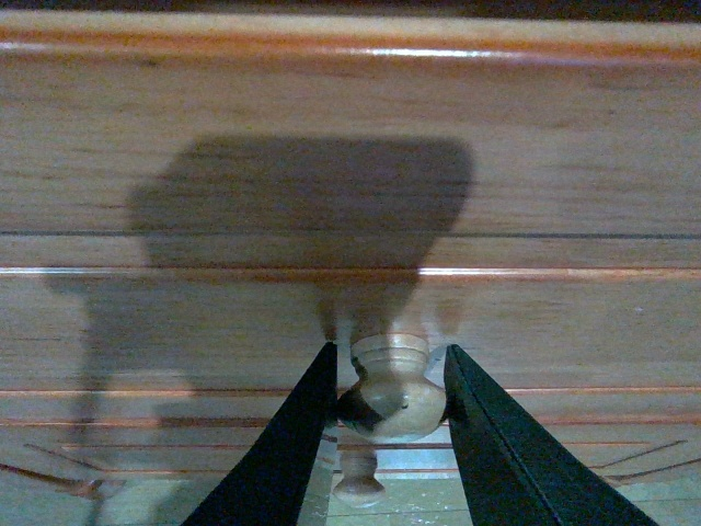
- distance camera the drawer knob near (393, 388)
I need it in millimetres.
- 85 mm
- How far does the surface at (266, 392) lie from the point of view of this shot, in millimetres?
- 124 mm
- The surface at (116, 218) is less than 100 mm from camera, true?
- yes
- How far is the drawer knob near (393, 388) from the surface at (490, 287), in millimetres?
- 27 mm
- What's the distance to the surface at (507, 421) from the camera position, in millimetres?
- 72 mm
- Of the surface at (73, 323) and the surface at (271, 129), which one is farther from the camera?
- the surface at (73, 323)
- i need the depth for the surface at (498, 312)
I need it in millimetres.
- 85 mm
